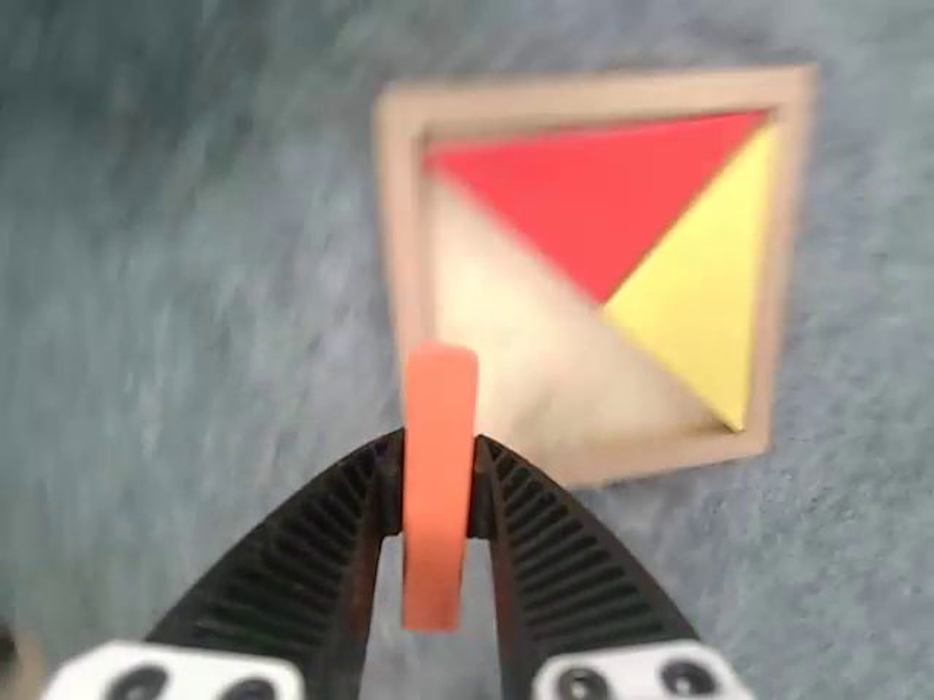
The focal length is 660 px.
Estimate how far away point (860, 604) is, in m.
0.275
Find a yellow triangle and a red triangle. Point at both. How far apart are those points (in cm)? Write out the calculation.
Yellow triangle: at (686, 306), depth ≈ 20.5 cm
Red triangle: at (591, 196), depth ≈ 18.9 cm
Difference in the image plane ≈ 4.5 cm
Depth difference = 20.5 − 18.9 = 1.6 cm
Total distance = √(difference in the image plane² + depth difference²) = √(4.5² + 1.6²) = 4.8 cm
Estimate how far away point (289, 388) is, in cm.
20.1
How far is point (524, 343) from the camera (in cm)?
20.8
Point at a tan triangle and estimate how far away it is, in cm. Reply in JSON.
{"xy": [569, 387], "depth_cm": 21.5}
